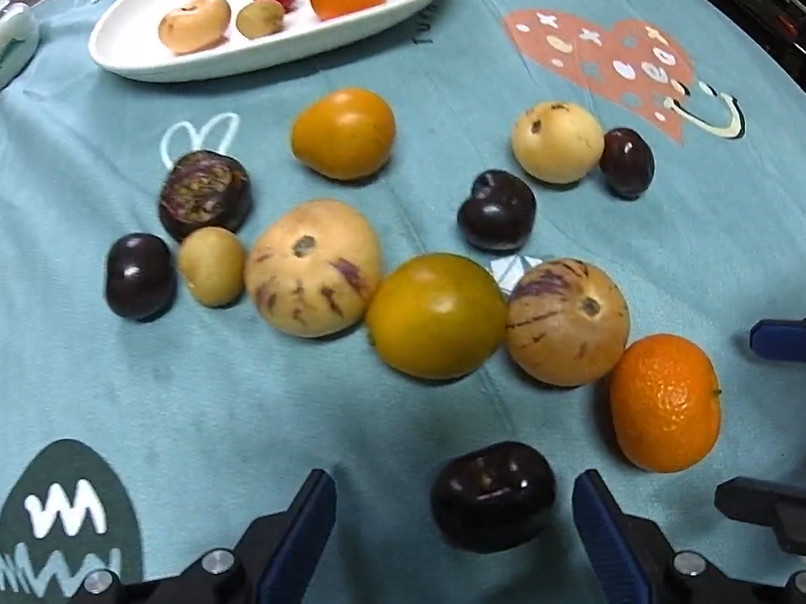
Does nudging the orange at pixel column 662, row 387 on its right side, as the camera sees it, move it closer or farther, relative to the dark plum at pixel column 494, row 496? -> closer
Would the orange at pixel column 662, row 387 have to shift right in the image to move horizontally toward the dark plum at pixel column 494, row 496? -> no
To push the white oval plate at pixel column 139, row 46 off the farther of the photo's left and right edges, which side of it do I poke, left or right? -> left
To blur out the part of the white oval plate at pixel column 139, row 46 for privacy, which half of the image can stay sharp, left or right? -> right
